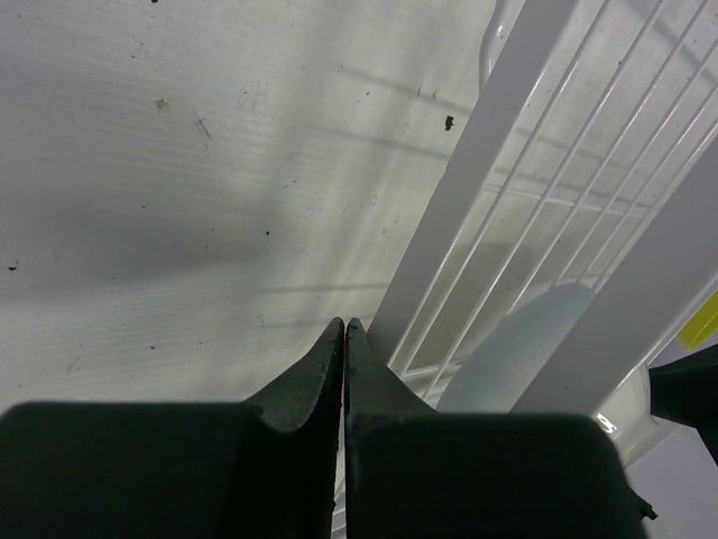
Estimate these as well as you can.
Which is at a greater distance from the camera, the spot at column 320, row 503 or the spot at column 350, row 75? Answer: spot at column 350, row 75
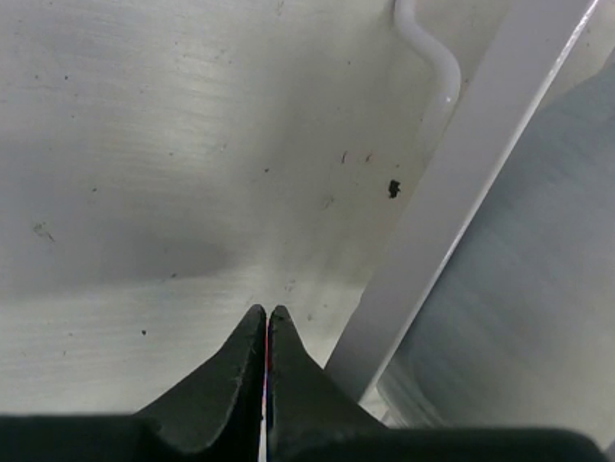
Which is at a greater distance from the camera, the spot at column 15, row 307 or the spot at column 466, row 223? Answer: spot at column 15, row 307
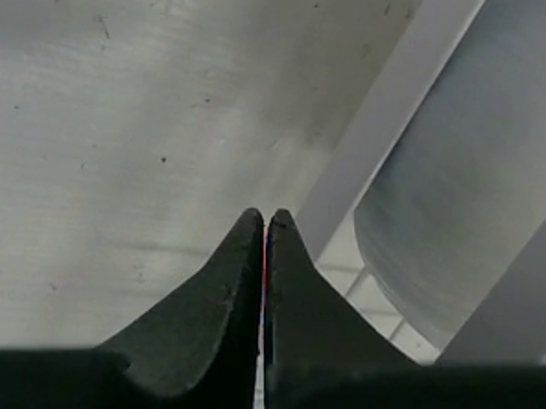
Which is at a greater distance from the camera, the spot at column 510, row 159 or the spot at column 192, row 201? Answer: spot at column 192, row 201
